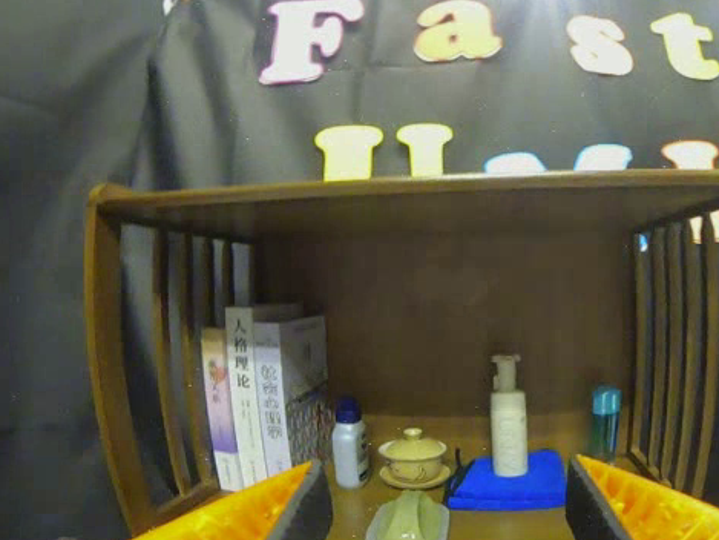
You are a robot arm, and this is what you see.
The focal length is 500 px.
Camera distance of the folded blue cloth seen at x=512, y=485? About 0.505 m
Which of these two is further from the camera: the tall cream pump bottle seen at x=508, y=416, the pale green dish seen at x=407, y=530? The tall cream pump bottle
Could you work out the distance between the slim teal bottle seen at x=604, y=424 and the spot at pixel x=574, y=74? About 0.987 m
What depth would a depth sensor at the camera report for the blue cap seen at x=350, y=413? About 0.567 m
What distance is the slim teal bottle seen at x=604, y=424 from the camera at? About 0.511 m
